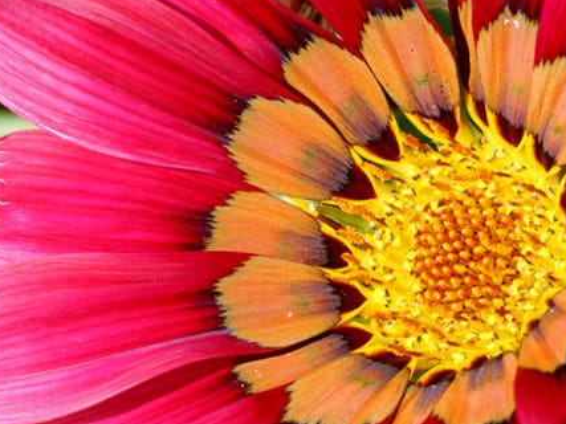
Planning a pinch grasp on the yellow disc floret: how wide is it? ~2.0 cm
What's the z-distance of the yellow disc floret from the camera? ~15.2 cm
